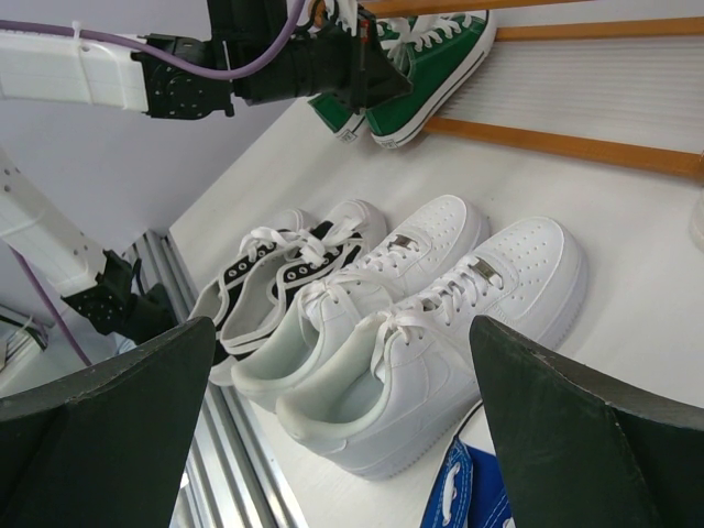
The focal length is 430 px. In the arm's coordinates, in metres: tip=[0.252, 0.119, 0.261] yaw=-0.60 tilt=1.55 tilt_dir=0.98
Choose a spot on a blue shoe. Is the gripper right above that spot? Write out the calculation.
Blue shoe: at (468, 495)
Spot straight below the gripper: (506, 477)
Gap right in the picture ≈ -0.019 m
Gap up in the picture ≈ -0.018 m
Picture right, in the arm's axes = (cos(yaw), sin(yaw)) = (cos(-0.60), sin(-0.60)) = (0.825, -0.565)
Picture up, in the arm's axes = (-sin(yaw), cos(yaw)) = (0.565, 0.825)
Move = gap right · picture right + gap up · picture up = -0.019 · (0.825, -0.565) + (-0.018) · (0.565, 0.825) = (-0.026, -0.004) m
Goal = tip + move = (0.252, 0.119) + (-0.026, -0.004) = (0.226, 0.115) m
Length of the move = √((-0.026)² + (-0.004)²) = 0.026 m
Lined up (within 0.02 m)? 0.026 ≥ 0.02, so no
